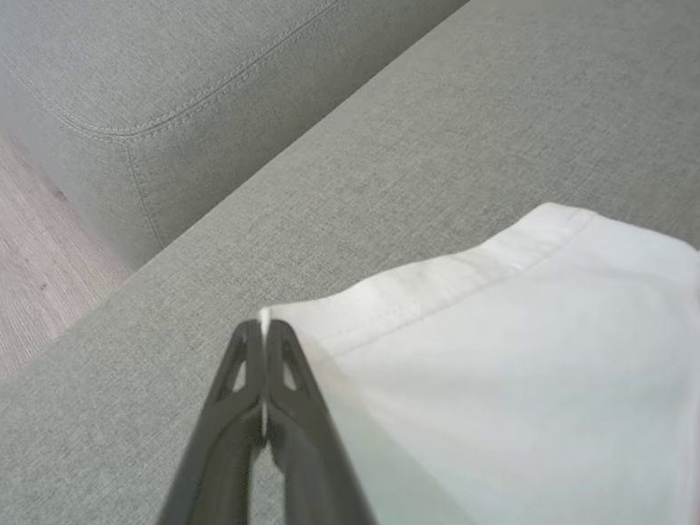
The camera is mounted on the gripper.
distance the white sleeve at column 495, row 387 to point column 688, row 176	0.123m
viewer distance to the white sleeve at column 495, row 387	0.164m
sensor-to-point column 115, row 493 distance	0.147m
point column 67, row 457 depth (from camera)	0.157m
